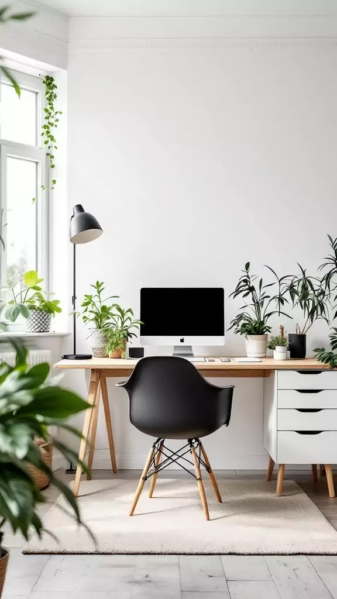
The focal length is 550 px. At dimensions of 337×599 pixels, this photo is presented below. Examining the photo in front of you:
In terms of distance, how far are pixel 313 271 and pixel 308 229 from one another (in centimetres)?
28

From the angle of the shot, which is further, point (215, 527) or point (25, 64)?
point (25, 64)

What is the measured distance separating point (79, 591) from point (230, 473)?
1712 mm

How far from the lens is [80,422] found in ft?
12.0

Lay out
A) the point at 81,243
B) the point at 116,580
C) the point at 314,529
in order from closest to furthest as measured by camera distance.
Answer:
the point at 116,580, the point at 314,529, the point at 81,243

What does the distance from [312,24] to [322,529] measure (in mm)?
3099

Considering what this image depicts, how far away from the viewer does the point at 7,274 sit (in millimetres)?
3607

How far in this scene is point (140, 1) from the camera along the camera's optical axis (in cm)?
349

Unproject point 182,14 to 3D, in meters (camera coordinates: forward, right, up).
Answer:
(3.64, 0.09, 1.88)

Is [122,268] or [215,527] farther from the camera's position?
[122,268]

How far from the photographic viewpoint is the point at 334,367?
3100mm

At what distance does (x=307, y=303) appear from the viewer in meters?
3.41

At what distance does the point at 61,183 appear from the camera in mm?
3746

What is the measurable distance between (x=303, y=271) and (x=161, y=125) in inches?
53.9

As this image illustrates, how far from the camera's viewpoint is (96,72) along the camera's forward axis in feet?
12.1

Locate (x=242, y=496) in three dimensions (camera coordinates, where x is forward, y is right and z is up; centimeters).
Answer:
(304, 41, -108)

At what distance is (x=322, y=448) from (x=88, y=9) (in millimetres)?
3079

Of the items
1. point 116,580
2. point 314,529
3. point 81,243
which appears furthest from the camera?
point 81,243

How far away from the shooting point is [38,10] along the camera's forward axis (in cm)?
355

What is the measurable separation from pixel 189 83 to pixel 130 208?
3.03 ft

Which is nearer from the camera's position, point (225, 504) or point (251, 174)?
point (225, 504)

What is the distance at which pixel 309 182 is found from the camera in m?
3.68

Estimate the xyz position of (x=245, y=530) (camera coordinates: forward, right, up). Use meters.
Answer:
(2.55, 0.35, -1.06)
